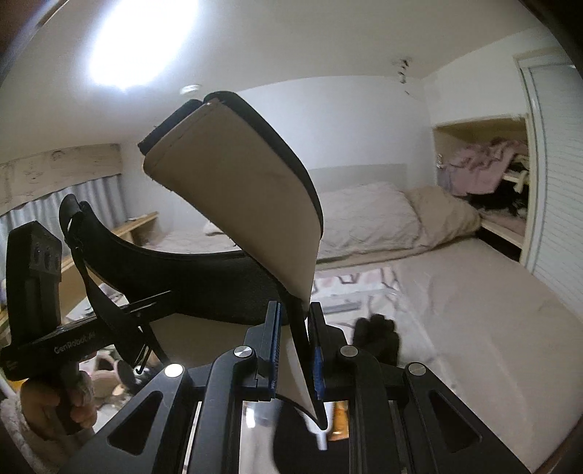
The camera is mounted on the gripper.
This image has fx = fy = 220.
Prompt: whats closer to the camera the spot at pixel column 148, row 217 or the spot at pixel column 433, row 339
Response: The spot at pixel column 433, row 339.

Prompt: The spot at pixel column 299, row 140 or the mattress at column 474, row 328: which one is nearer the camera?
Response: The mattress at column 474, row 328.

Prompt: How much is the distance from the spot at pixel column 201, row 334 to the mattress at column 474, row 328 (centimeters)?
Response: 66.3 cm.

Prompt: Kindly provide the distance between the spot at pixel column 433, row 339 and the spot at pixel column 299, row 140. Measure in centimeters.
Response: 119.8 cm.

